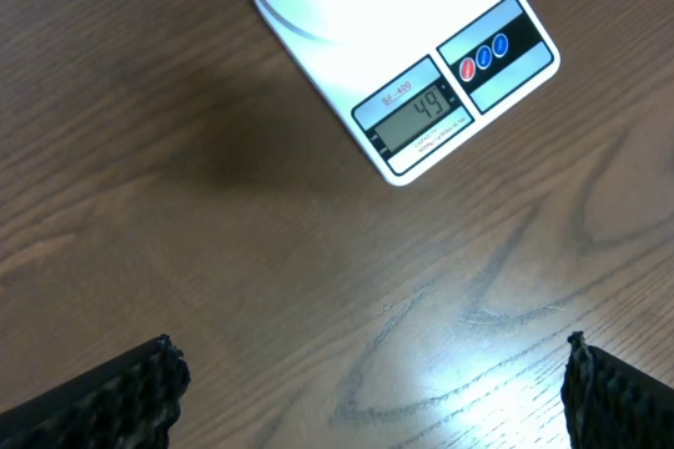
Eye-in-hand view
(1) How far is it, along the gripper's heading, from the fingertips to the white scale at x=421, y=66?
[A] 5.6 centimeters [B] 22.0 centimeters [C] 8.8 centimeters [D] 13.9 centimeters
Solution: [B]
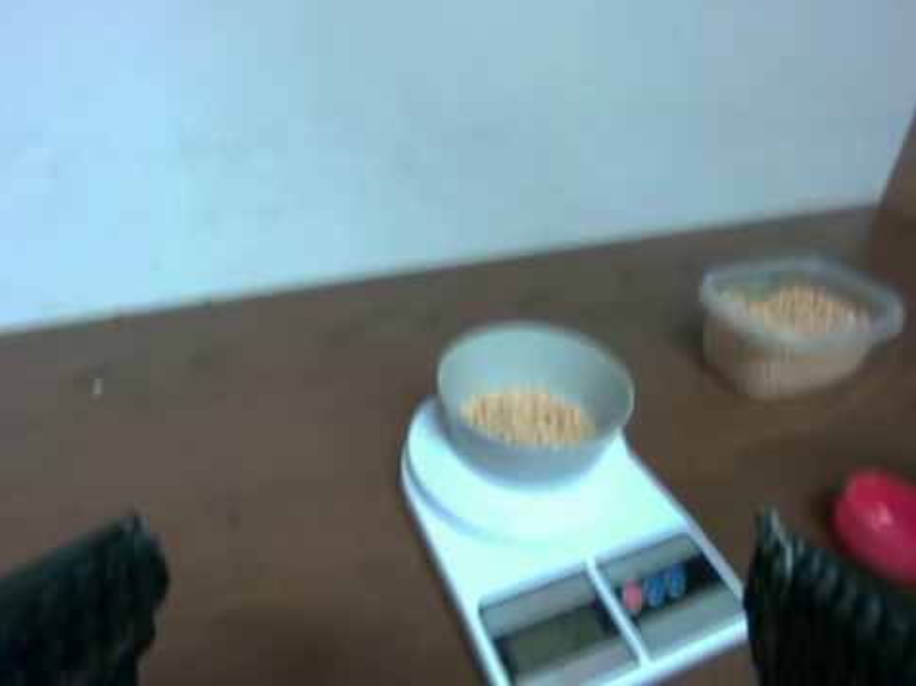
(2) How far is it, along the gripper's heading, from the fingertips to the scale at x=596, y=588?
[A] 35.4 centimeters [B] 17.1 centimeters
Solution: [B]
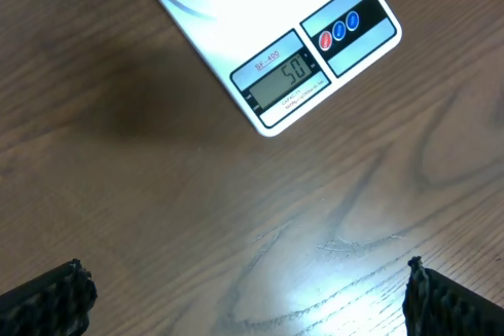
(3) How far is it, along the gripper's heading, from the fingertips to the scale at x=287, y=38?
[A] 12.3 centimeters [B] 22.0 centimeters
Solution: [B]
